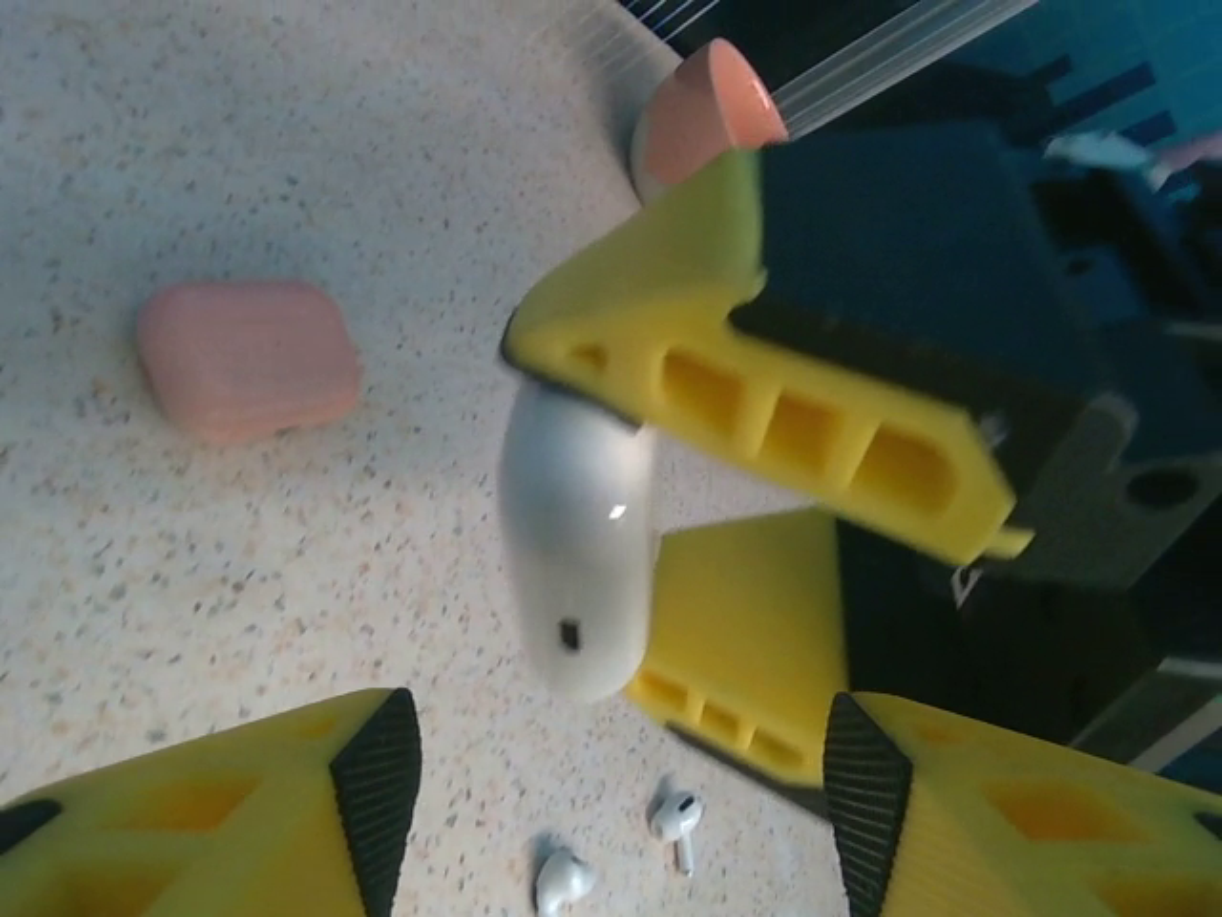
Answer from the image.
### Give your best guess for how wide the white case is. (Unit: centimeters)
2.0 cm

### Give me the depth of the white case.
A. 1.4 cm
B. 5.1 cm
C. 9.5 cm
D. 2.7 cm
C.

